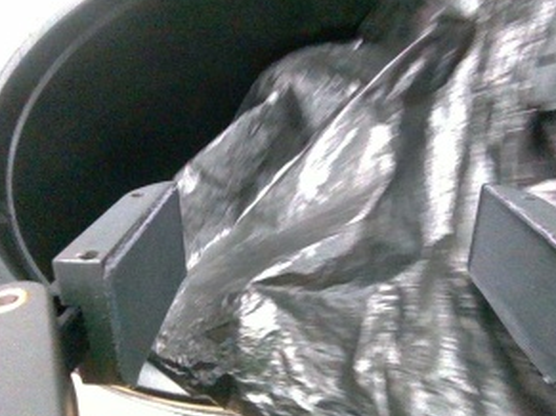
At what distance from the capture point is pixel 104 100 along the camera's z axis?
230mm

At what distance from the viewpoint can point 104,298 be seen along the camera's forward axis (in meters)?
0.070

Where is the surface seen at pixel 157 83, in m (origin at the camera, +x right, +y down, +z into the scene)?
(-0.071, -0.075, 0.251)

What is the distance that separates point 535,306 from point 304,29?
22.6cm

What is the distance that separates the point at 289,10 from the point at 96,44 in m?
0.112

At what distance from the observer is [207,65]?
0.861 ft

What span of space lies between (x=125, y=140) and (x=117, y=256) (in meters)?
0.186

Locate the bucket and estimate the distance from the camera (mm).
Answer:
(88, 130), 222 mm

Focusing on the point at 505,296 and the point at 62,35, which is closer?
the point at 505,296

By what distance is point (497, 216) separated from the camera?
0.091 meters

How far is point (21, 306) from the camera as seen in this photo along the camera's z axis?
6.5 centimetres

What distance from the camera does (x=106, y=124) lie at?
23.2 cm

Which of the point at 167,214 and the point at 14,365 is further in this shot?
the point at 167,214

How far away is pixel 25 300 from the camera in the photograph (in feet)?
0.217

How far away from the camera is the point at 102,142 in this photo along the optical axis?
23.0 centimetres

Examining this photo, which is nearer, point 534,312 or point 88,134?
point 534,312

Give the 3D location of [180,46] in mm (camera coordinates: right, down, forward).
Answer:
(-57, -96, 250)

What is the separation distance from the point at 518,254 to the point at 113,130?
21.5cm
